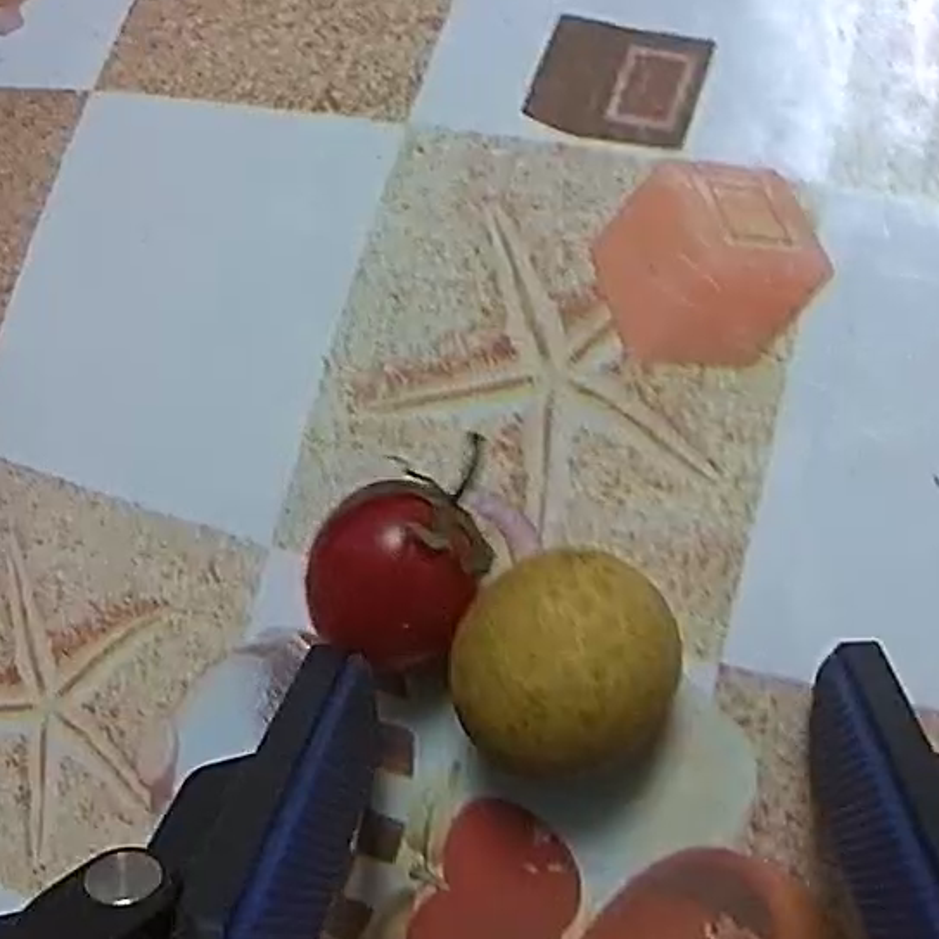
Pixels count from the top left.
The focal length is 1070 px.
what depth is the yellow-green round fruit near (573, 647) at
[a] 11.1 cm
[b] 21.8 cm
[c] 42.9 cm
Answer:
a
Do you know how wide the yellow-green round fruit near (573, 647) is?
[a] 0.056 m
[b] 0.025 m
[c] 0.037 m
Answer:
b
